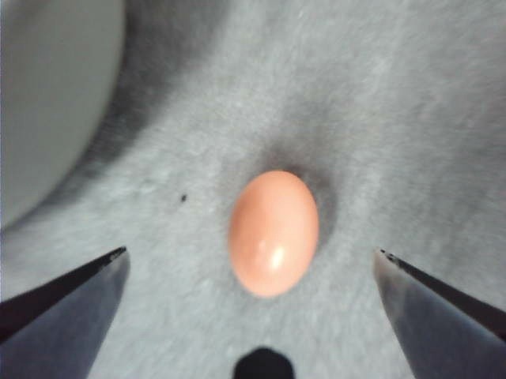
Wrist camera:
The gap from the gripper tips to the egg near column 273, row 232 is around 0.9 inches.
